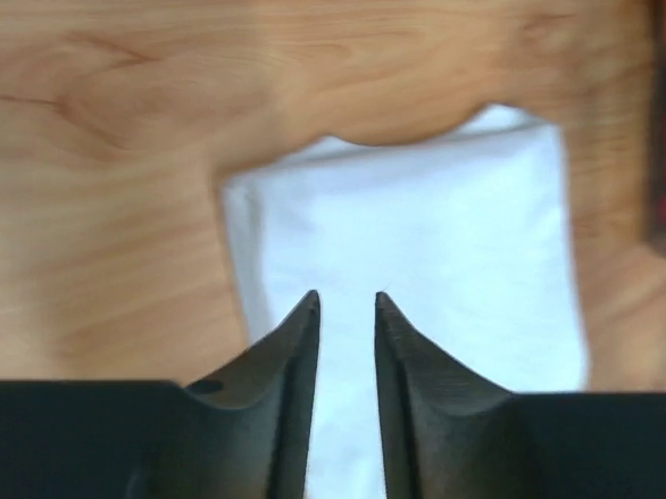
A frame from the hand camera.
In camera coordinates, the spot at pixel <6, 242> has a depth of 19.5 centimetres.
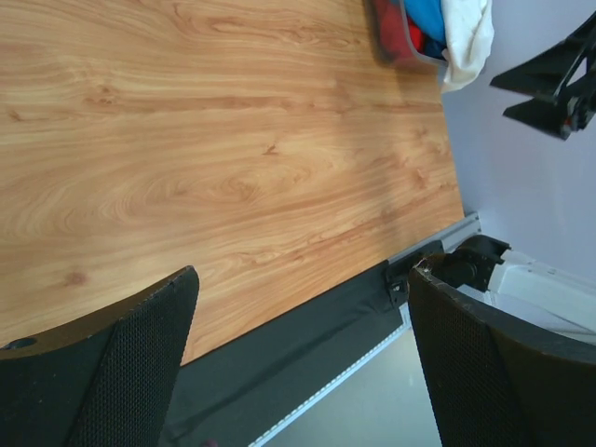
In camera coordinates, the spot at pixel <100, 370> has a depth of 7.8 centimetres.
